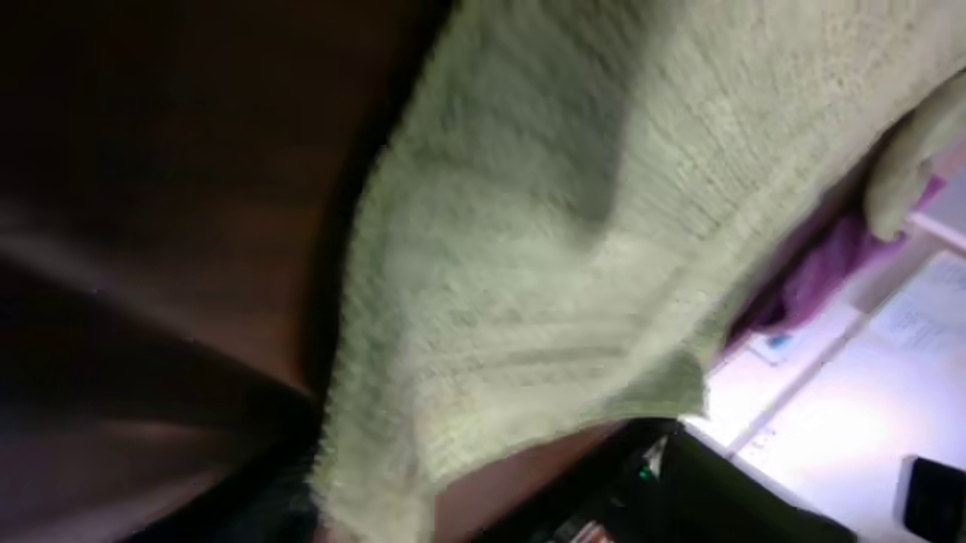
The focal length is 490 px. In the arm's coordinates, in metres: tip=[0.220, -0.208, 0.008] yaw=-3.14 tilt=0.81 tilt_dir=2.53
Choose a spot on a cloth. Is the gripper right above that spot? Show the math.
Cloth: pixel (628, 134)
Where the gripper would land: (426, 379)
Gap right in the image ≈ 0.052 m
Gap up in the image ≈ 0.038 m
Image right, in the arm's axes = (cos(yaw), sin(yaw)) = (cos(-3.14), sin(-3.14)) = (-1.000, -0.002)
Image up, in the arm's axes = (-sin(yaw), cos(yaw)) = (0.002, -1.000)
Move = gap right * image right + gap up * image up = 0.052 * (-1.000, -0.002) + 0.038 * (0.002, -1.000) = (-0.052, -0.038) m
Goal = tip + move = (0.220, -0.208) + (-0.052, -0.038) = (0.168, -0.246) m
Length of the move = sqrt((-0.052)^2 + (-0.038)^2) = 0.064 m
Lined up (within 0.02 m)? 0.064 >= 0.02, so no
